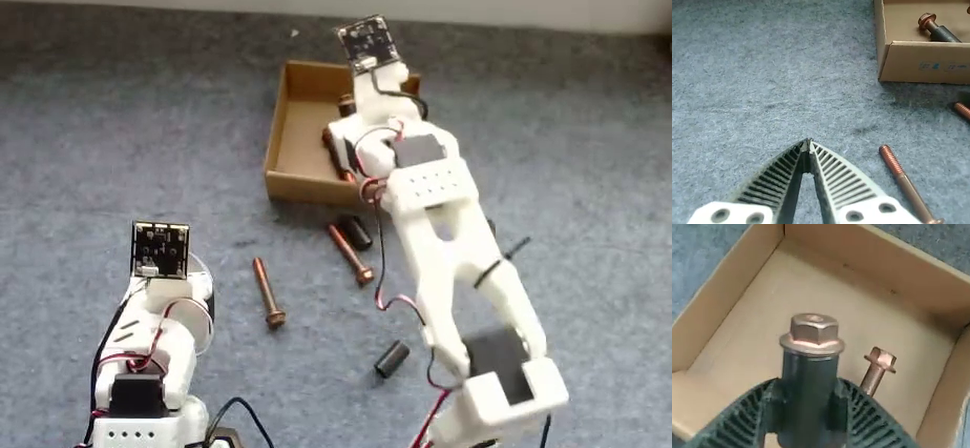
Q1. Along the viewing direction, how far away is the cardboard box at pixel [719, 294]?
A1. 20.9 cm.

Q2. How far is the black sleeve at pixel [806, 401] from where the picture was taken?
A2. 11.0 cm.

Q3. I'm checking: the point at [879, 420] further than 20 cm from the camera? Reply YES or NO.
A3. NO.

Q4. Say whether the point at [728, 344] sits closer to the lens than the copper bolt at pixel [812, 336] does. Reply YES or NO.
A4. NO.

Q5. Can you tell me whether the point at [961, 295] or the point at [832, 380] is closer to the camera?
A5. The point at [832, 380].

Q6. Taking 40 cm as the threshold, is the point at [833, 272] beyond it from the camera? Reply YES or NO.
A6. NO.

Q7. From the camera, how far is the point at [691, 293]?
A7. 24.2 cm.

